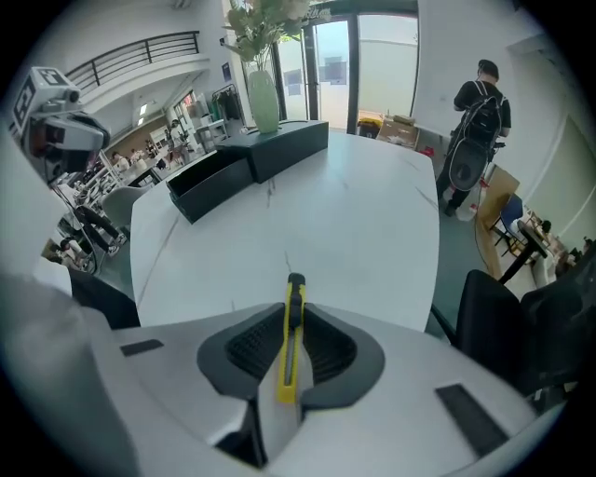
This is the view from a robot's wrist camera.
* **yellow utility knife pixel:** x=295, y=290
